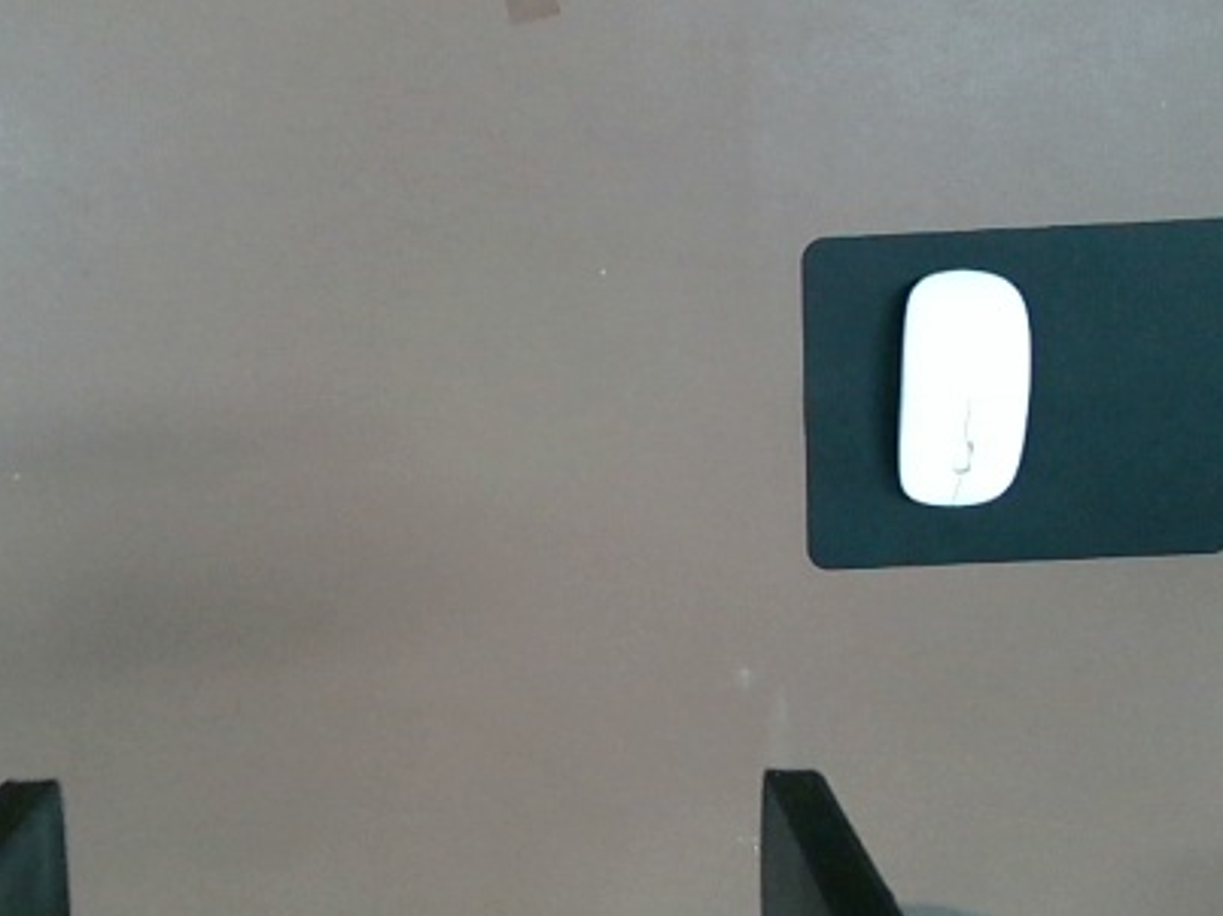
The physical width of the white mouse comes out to 5.9 centimetres.
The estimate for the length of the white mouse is 11.1 centimetres.
